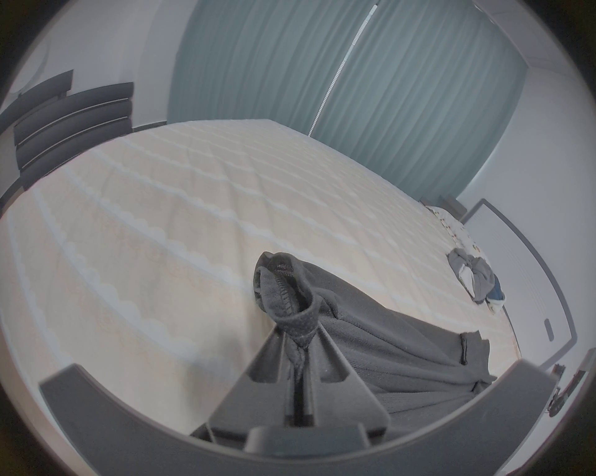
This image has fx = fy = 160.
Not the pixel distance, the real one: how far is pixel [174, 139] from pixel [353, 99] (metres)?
1.384 m

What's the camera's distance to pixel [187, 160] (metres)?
0.261 m

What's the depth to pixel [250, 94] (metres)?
1.114 m

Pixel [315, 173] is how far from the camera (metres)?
0.465 m

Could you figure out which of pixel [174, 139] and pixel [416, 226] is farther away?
pixel [416, 226]

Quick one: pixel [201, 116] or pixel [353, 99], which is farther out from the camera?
pixel [201, 116]

